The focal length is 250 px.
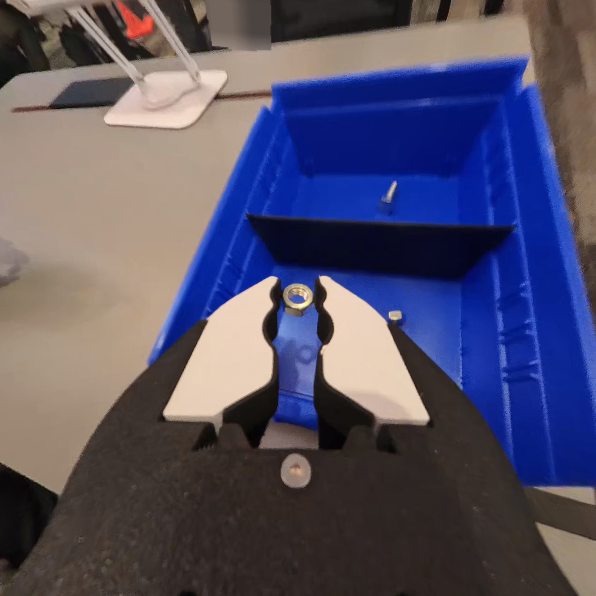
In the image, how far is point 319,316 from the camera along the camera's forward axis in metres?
0.103

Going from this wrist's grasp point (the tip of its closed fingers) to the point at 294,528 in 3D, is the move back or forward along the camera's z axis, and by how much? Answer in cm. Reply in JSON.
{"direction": "back", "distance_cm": 10.2}

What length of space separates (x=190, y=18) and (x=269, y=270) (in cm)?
132.2

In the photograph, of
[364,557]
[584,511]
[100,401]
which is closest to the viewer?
[364,557]

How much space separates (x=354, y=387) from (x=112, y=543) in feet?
0.185

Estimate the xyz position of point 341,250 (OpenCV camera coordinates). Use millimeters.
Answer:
(40, -43, 229)

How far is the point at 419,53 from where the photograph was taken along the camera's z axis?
1.296 feet

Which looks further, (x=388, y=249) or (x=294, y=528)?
(x=388, y=249)

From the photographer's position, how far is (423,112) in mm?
237

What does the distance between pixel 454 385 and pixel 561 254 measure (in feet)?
0.384

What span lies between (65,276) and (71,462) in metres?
0.234

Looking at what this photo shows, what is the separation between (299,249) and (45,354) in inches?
12.60

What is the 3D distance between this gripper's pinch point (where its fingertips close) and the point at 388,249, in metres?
0.109

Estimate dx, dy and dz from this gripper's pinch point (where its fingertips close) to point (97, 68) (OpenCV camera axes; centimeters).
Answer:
(-50.0, -56.2, 47.9)

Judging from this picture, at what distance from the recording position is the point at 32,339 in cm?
30.4

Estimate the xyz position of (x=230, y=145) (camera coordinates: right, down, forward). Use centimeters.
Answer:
(-10.5, -23.7, 39.0)

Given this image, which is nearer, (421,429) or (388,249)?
(421,429)

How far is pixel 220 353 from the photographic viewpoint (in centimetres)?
8.0

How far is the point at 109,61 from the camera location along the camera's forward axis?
2.086 metres

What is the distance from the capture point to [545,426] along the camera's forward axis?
0.120 m

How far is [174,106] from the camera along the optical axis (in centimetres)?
46.5

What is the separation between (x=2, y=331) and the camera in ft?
1.047

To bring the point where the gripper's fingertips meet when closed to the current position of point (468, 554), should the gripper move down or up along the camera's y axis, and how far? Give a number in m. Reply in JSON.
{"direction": "down", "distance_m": 0.050}

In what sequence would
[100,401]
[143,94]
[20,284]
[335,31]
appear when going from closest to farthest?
[100,401]
[20,284]
[143,94]
[335,31]

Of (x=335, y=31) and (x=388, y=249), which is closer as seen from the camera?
(x=388, y=249)

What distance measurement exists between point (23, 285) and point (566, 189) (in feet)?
5.655

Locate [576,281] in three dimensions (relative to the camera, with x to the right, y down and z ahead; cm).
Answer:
(13.5, -0.8, 12.1)
